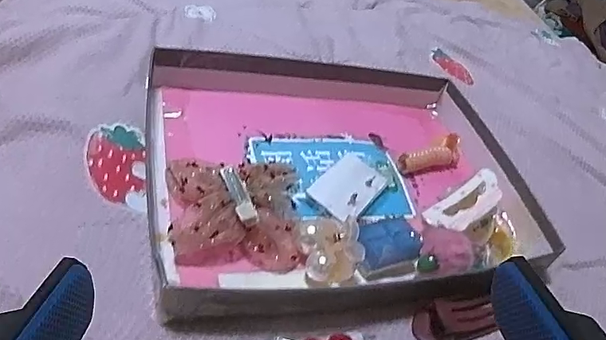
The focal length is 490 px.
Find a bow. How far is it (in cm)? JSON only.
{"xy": [227, 221], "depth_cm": 29.6}
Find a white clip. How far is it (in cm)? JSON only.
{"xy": [470, 201], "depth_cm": 35.1}
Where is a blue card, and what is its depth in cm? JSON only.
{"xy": [331, 170], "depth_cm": 37.2}
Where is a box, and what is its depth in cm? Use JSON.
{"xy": [514, 173], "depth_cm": 40.4}
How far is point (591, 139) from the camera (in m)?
0.548
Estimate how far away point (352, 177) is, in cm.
37.4
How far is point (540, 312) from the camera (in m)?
0.087
